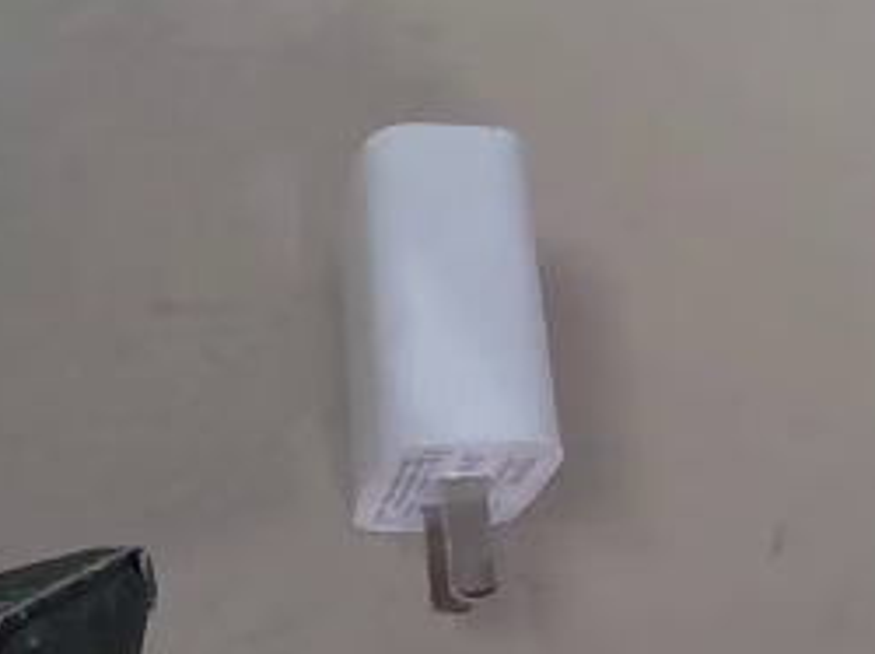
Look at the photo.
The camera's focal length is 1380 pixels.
To fit around the white charger, the fingers should spread 2.4 cm.
The maximum extent of the white charger is roughly 6.1 cm.
